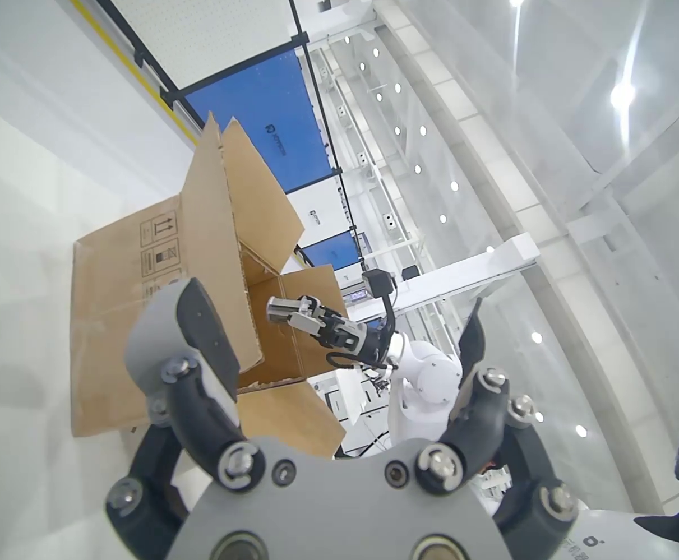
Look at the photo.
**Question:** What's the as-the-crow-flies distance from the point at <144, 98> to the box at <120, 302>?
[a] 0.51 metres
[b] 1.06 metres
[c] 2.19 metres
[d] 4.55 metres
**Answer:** [c] 2.19 metres

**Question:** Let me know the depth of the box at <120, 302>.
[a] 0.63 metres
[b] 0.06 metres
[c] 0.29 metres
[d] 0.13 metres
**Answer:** [c] 0.29 metres

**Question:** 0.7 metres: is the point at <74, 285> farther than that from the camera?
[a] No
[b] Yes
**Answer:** [a] No

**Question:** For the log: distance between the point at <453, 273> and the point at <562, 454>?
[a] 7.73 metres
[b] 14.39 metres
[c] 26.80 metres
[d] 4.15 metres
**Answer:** [d] 4.15 metres

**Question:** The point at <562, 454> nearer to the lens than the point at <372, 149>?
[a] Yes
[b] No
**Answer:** [a] Yes

